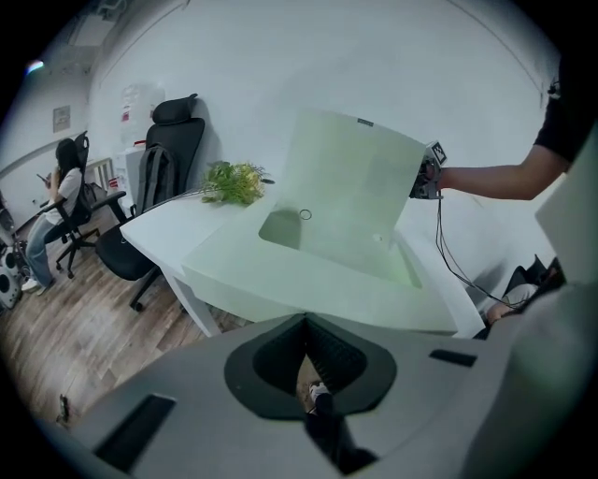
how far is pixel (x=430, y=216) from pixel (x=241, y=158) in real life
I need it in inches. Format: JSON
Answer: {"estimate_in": 39.9}
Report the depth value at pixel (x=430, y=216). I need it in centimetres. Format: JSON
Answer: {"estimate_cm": 56.2}
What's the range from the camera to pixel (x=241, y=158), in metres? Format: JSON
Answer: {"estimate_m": 0.638}
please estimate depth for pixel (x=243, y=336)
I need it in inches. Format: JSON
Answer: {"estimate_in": 2.8}
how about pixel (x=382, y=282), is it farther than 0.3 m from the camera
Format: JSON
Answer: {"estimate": false}
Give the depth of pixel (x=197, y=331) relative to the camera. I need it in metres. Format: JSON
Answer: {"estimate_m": 0.625}
